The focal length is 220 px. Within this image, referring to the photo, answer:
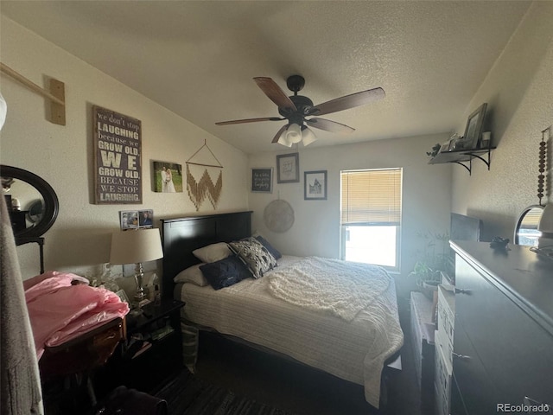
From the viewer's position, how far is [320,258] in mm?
3100

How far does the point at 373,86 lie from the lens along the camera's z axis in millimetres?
1818

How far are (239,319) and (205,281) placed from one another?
57 centimetres

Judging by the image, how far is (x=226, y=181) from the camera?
3.37 m

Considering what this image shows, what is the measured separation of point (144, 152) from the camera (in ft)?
7.19

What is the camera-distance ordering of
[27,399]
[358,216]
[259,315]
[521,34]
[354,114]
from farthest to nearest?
[358,216]
[354,114]
[259,315]
[521,34]
[27,399]

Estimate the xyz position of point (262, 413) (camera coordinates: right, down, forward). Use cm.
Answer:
(-10, 148, 160)

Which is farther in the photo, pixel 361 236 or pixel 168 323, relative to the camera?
pixel 361 236

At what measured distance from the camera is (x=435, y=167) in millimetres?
2818

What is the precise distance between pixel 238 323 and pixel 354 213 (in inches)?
86.1

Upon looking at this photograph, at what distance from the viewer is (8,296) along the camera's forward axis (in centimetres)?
48

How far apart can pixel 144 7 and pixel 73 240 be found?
166 centimetres

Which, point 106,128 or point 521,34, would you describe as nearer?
point 521,34

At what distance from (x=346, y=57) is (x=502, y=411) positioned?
1.83 meters

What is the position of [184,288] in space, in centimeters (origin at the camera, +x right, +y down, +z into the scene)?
(-93, 82, 224)

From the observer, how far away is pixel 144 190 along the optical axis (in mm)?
2203

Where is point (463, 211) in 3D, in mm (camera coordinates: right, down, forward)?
(1817, 38, 2156)

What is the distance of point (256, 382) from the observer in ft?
6.13

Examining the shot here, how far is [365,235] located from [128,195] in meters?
2.97

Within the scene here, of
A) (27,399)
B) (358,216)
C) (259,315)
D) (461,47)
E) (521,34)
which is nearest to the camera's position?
(27,399)

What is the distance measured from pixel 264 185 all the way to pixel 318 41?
2.45m

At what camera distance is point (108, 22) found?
137 centimetres

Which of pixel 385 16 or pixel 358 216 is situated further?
pixel 358 216
